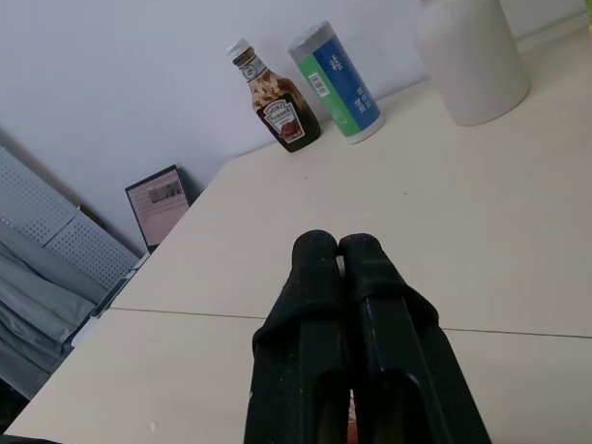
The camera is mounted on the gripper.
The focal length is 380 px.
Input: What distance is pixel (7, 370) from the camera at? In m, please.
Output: Roughly 1.139 metres.
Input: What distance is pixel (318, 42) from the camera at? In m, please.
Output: Roughly 0.445 metres.
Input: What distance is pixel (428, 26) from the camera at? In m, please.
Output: Roughly 0.338 metres.
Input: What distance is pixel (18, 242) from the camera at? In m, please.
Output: Roughly 1.228 metres.
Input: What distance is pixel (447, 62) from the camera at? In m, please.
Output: Roughly 0.347 metres.
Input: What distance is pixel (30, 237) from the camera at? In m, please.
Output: Roughly 1.263 metres.
